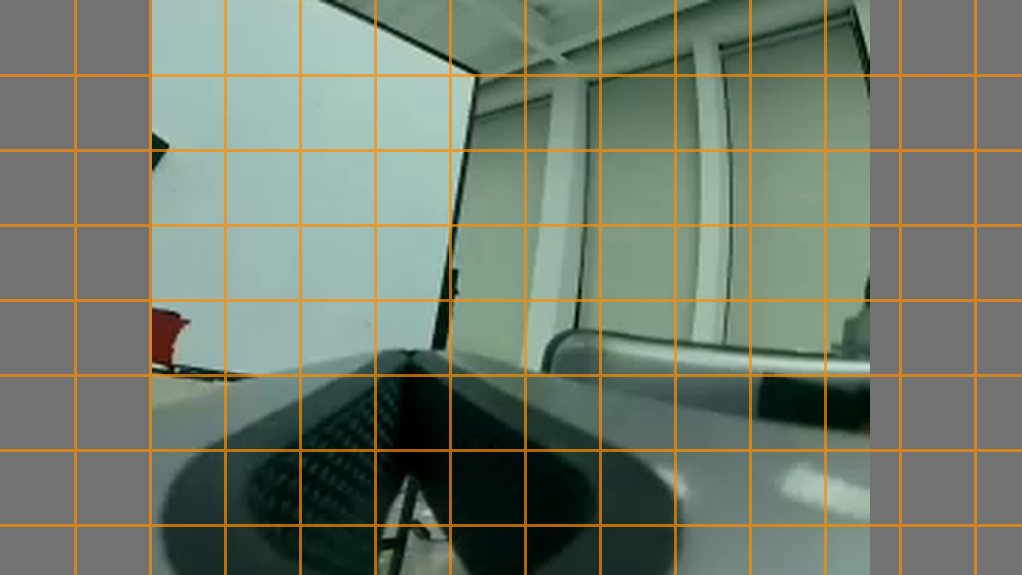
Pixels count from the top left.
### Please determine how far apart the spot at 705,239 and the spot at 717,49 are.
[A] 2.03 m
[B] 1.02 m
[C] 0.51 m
[B] 1.02 m

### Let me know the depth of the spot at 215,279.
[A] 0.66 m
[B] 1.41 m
[A] 0.66 m

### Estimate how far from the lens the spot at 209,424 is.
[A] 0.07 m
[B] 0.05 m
[A] 0.07 m

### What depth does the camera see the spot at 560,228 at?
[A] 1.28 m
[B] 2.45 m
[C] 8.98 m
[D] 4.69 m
[B] 2.45 m

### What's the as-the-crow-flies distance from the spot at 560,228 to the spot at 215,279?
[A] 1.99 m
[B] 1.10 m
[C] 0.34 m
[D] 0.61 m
[A] 1.99 m

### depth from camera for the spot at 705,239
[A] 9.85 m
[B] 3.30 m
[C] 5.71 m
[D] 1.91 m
[D] 1.91 m

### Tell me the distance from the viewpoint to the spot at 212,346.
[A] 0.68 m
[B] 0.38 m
[A] 0.68 m

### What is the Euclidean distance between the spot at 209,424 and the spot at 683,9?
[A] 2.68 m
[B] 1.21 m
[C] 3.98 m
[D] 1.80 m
[A] 2.68 m

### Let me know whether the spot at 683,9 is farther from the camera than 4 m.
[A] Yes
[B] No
[B] No

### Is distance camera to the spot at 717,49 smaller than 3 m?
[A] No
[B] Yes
[B] Yes

